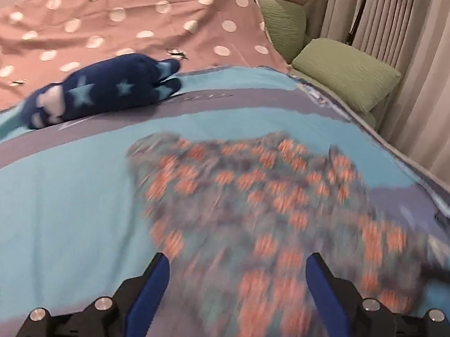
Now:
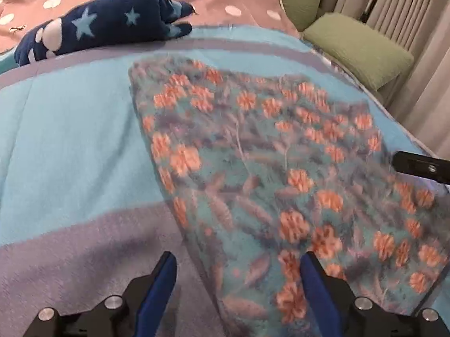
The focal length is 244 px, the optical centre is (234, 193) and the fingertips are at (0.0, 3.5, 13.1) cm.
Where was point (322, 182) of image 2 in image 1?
[284, 247]
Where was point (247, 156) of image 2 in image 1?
[219, 234]
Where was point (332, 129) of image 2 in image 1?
[298, 196]
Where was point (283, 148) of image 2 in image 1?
[252, 220]
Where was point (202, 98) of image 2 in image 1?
[188, 179]
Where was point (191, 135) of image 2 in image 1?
[182, 221]
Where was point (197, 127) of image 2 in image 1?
[183, 210]
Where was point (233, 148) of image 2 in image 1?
[209, 227]
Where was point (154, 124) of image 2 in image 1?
[153, 211]
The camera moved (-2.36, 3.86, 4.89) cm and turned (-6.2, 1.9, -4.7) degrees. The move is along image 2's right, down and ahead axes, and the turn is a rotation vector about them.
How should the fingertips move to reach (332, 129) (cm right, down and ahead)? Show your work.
In image 1: (298, 196)
Lens distortion: too large to triangulate
Depth ≈ 20.9 cm
Right of the camera ≈ 9.1 cm
Down from the camera ≈ -5.9 cm
Offset = (right, down, depth) − fingertips = (9.1, -5.9, 20.9) − (0.0, 3.5, 13.1) = (9.1, -9.4, 7.8) cm
Between the fingers? no
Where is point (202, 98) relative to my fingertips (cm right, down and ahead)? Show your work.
In image 1: (188, 179)
Lens distortion: too large to triangulate
Depth ≈ 20.4 cm
Right of the camera ≈ -2.8 cm
Down from the camera ≈ -8.4 cm
Offset = (right, down, depth) − fingertips = (-2.8, -8.4, 20.4) − (0.0, 3.5, 13.1) = (-2.8, -11.9, 7.3) cm
Between the fingers? no
